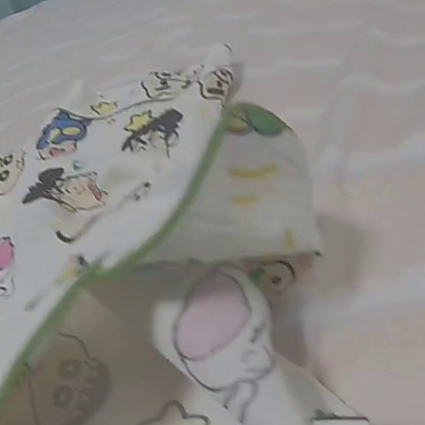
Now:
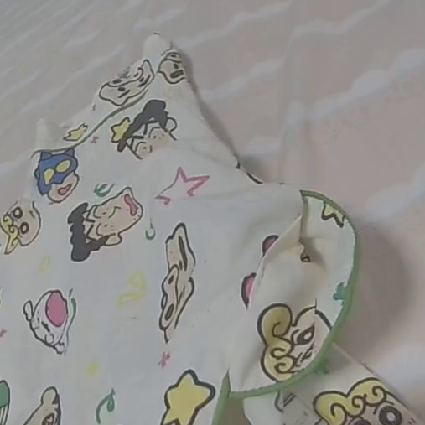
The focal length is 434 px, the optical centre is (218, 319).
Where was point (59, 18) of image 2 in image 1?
[101, 35]
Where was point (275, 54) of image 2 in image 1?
[318, 100]
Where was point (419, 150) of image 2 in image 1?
out of view
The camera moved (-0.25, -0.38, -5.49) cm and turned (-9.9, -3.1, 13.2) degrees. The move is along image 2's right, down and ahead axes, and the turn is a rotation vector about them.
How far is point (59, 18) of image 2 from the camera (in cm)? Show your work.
In image 1: (101, 35)
Lens distortion: too large to triangulate
Depth by eye ≈ 49.1 cm
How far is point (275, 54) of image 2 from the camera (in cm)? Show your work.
In image 1: (318, 100)
Lens distortion: too large to triangulate
Depth by eye ≈ 27.7 cm
